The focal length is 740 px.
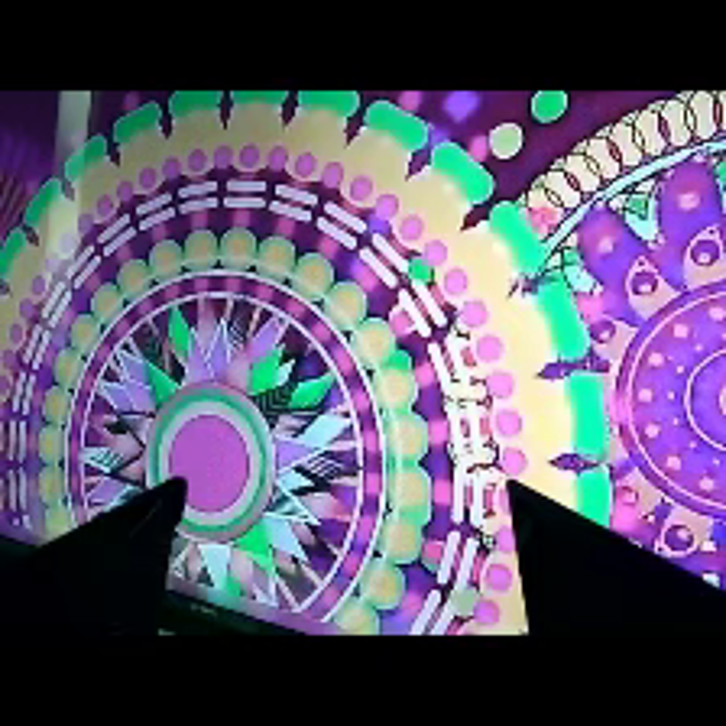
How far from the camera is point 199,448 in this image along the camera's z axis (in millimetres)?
596

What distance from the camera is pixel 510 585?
1.621 feet

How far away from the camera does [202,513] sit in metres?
0.597

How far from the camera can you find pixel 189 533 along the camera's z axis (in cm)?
60.4

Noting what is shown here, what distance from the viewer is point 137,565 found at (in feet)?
0.455

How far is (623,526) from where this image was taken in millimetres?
459

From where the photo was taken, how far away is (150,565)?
0.146 metres

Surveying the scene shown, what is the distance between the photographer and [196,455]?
0.597m
